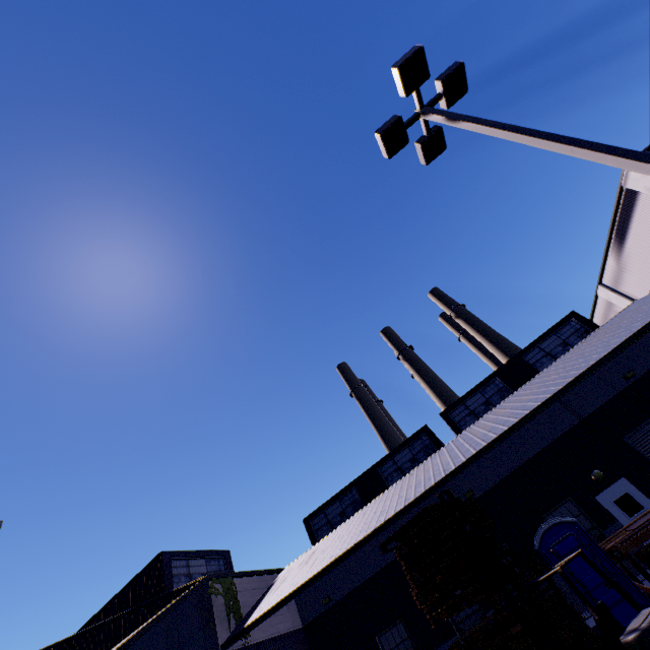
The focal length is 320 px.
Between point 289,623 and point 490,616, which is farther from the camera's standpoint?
point 289,623

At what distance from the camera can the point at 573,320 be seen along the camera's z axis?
819 inches

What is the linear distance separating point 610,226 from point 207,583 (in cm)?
2431

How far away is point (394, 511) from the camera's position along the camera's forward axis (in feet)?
40.6

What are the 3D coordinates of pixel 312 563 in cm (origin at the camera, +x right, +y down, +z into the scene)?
(-57, 1061, 1448)

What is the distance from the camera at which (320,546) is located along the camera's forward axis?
1677 cm

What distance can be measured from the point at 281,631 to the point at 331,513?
23.7 feet

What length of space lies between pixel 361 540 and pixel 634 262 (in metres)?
18.1

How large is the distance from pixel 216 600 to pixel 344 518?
987 centimetres

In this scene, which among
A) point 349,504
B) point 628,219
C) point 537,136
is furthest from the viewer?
point 349,504

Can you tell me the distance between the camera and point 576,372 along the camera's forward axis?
1198cm

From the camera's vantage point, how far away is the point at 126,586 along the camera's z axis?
16.7 meters

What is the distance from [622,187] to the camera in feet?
44.8

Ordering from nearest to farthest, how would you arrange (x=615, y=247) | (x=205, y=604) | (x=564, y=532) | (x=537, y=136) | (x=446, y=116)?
(x=537, y=136), (x=446, y=116), (x=564, y=532), (x=205, y=604), (x=615, y=247)

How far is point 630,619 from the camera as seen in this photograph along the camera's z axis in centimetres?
854

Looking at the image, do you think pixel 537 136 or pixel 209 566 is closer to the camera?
pixel 537 136

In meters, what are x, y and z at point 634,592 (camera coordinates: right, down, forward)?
(8.30, 7.18, 8.72)

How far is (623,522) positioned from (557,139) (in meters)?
16.2

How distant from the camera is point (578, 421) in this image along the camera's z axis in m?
15.6

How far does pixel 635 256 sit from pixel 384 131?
1579 cm

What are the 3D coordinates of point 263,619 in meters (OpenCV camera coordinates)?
(-2.33, 11.13, 12.30)

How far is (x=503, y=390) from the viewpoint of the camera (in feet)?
68.2

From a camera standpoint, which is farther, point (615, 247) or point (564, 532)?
point (615, 247)
